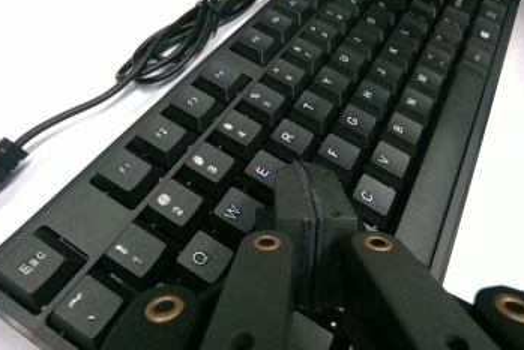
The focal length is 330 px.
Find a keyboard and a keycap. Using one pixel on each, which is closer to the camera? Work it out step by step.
Keyboard: at (347, 84), depth ~ 14.9 cm
Keycap: at (35, 271), depth ~ 9.3 cm
Compare the depths: 9.3 < 14.9
Closer: keycap
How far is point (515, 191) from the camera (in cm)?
15.4
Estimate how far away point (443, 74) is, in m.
0.164
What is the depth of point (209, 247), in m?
0.104
